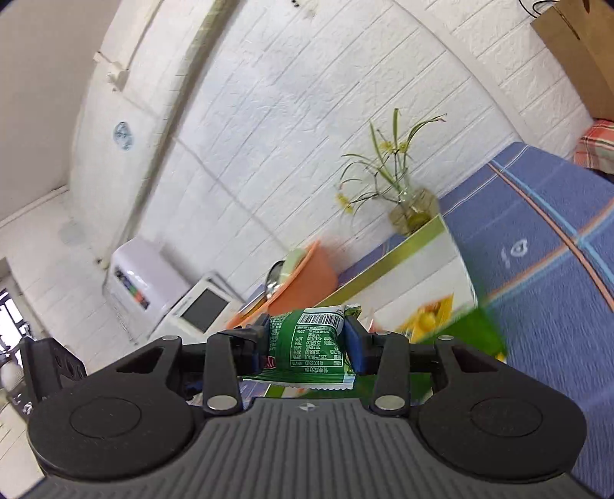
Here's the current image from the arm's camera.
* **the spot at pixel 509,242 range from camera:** 285mm
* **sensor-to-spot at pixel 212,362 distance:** 72mm
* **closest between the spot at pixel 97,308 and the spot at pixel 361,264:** the spot at pixel 361,264
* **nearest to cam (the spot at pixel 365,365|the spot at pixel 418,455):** the spot at pixel 418,455
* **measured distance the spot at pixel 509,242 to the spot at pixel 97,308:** 1394mm
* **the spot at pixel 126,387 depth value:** 51mm
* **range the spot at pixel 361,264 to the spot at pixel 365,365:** 623mm
